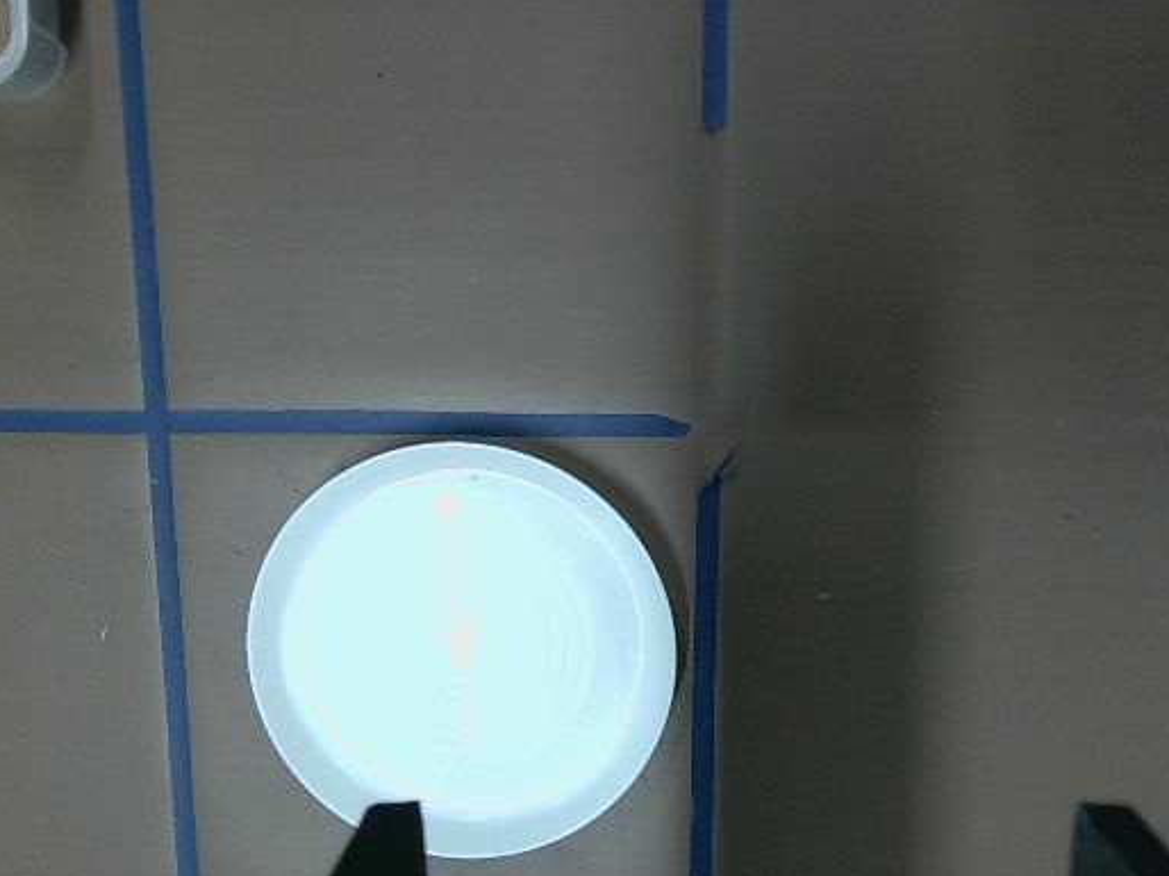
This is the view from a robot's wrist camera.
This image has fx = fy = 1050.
- the plate width, estimated: 18.4 centimeters
